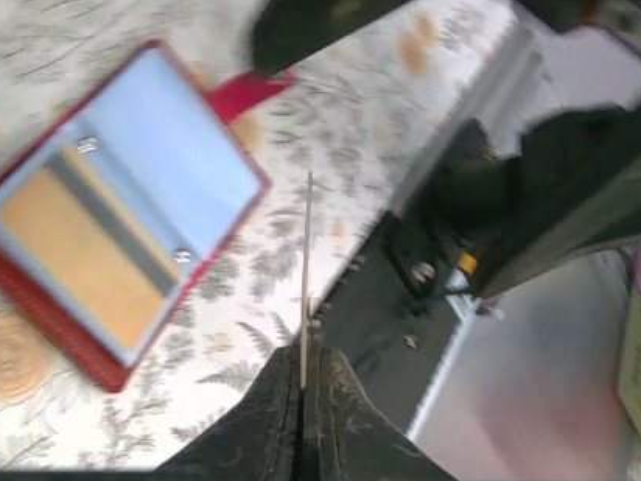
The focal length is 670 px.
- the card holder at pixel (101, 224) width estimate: 100 millimetres
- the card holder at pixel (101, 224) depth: 312 millimetres
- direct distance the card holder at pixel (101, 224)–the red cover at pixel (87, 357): 62 millimetres
